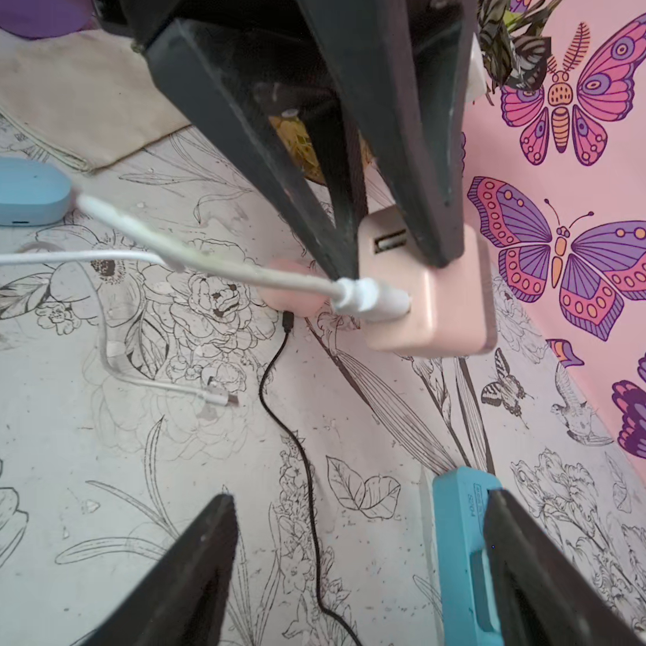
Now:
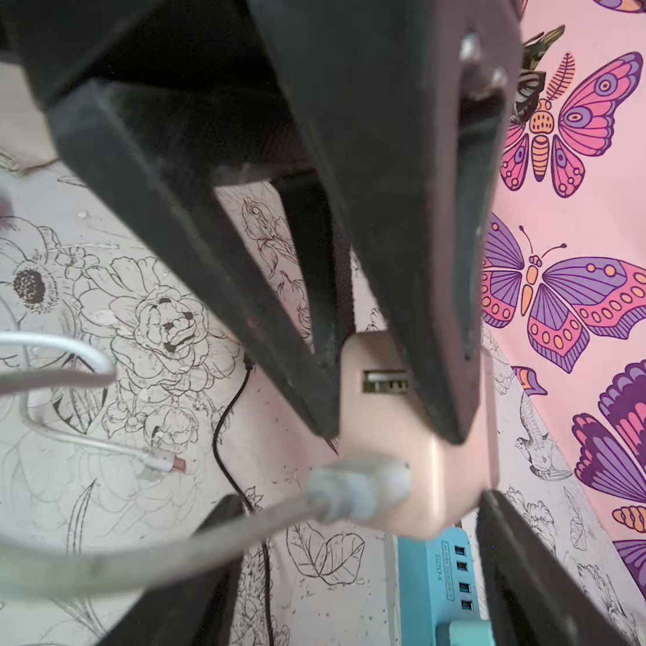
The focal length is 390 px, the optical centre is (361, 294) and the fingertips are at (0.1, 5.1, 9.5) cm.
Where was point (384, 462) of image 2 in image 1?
[389, 284]
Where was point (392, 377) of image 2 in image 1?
[395, 240]
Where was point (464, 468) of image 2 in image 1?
[455, 306]
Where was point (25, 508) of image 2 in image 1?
[110, 434]
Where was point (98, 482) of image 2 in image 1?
[166, 418]
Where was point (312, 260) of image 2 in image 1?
[331, 165]
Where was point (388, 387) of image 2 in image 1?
[393, 247]
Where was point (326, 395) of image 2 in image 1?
[348, 259]
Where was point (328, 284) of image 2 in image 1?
[345, 184]
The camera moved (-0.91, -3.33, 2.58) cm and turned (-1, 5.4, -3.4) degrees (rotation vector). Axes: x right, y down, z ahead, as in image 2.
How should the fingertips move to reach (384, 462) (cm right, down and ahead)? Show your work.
Same point in image 1: (389, 284)
Lens distortion: small
Corrected for the turn = (389, 284) rotated by (1, -5.4, 3.4) degrees = (353, 278)
Disparity in y = 278 − 462 = -184 px
Pixels from centre = 278 − 294 = -16 px
Depth = (focal length × move down − pixels from centre × move ahead) ÷ disparity = (390 × (-3.33) − (-16) × 2.58) ÷ (-184) = (-1298.7 − (-41.28)) ÷ (-184) = -1257.42 ÷ (-184) = 6.8 cm
Right of the camera = (x − centre x) × depth ÷ focal length = (384 − 361) × 6.8 ÷ 390 = 0.4 cm
Down from the camera = (y − centre y) × depth ÷ focal length = (462 − 294) × 6.8 ÷ 390 = 2.9 cm
Offset = (right, down, depth) − fingertips = (0.4, 2.9, 6.8) − (0.1, 5.1, 9.5) = (0.3, -2.2, -2.7) cm
Would closing now pinch that exact spot? no
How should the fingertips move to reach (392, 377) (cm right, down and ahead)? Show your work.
Same point in image 1: (395, 240)
Lens distortion: small
Corrected for the turn = (395, 240) rotated by (1, -5.4, 3.4) degrees = (362, 234)
Disparity in y = 234 − 377 = -143 px
Pixels from centre = 234 − 294 = -60 px
Depth = (focal length × move down − pixels from centre × move ahead) ÷ disparity = (390 × (-3.33) − (-60) × 2.58) ÷ (-143) = (-1298.7 − (-154.8)) ÷ (-143) = -1143.9 ÷ (-143) = 8.0 cm
Right of the camera = (x − centre x) × depth ÷ focal length = (392 − 361) × 8.0 ÷ 390 = 0.6 cm
Down from the camera = (y − centre y) × depth ÷ focal length = (377 − 294) × 8.0 ÷ 390 = 1.7 cm
Offset = (right, down, depth) − fingertips = (0.6, 1.7, 8.0) − (0.1, 5.1, 9.5) = (0.5, -3.4, -1.5) cm
Would closing now pinch that exact spot? no
